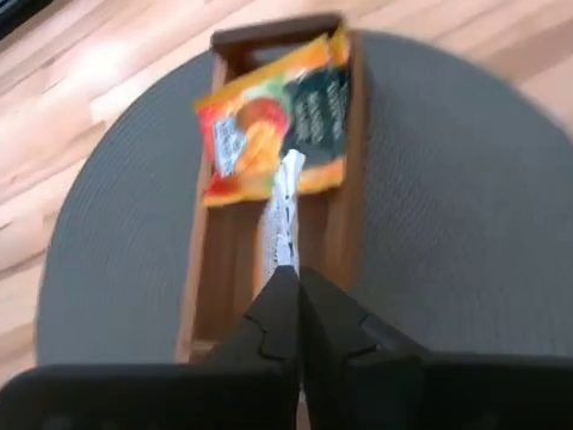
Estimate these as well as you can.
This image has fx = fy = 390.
the surface at (165, 108) camera range ... 283 millimetres.
the surface at (142, 303) observed depth ... 259 millimetres.
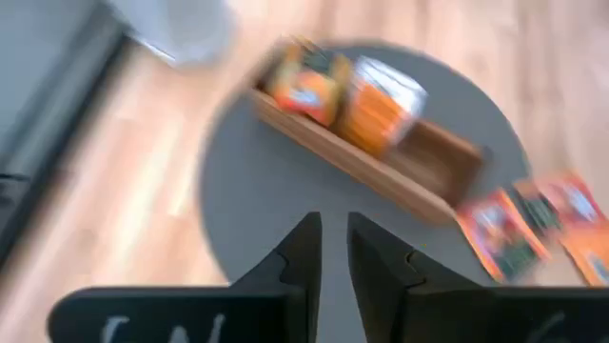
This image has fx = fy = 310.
the surface at (211, 171) camera range ... 348 millimetres.
the surface at (433, 45) observed depth ... 422 millimetres.
